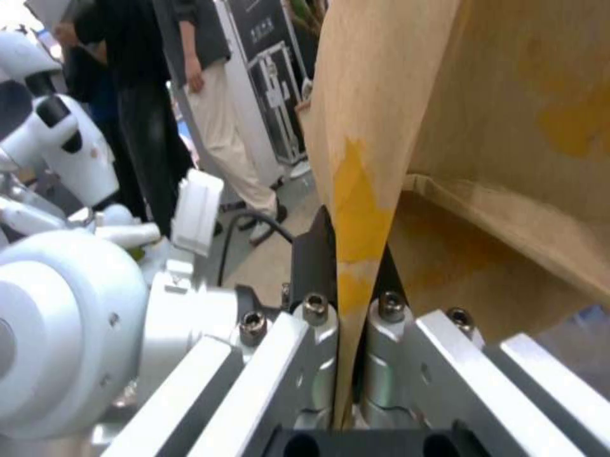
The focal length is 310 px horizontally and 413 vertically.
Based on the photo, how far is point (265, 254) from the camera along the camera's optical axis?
1.547m

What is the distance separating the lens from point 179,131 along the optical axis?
2.174 meters

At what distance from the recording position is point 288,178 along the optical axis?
2.337 metres

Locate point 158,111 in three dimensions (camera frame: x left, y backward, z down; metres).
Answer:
(0.882, -1.837, -0.518)

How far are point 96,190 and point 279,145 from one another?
1.427 metres

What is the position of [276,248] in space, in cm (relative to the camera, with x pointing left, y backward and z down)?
(15.0, -156.9, 8.1)

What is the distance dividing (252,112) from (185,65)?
745 mm

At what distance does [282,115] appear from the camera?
250.7 cm

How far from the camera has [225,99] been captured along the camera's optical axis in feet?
5.111

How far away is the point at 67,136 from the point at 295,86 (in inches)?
63.59

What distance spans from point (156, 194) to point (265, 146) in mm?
795

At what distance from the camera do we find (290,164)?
2544mm

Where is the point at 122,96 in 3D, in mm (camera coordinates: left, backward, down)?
(1044, -1750, -557)

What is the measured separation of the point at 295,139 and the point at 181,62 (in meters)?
1.162

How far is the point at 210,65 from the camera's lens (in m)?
1.517

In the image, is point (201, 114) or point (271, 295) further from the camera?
point (201, 114)

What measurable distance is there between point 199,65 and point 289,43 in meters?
1.156

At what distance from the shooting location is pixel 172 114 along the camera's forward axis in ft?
6.518

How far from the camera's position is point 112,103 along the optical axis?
1.827 metres
